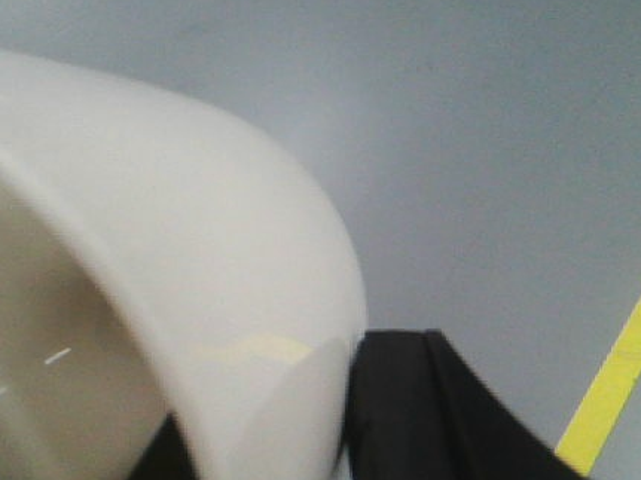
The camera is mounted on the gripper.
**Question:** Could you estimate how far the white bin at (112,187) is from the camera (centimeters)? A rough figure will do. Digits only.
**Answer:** 11

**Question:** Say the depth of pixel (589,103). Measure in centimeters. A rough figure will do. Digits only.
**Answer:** 148

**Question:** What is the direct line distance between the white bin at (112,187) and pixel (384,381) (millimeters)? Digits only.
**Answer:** 49

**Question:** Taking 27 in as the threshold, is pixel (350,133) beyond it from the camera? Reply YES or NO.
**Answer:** YES

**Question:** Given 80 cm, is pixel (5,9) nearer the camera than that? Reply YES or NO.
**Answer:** NO

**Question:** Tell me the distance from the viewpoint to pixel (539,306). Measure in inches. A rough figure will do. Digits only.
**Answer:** 48

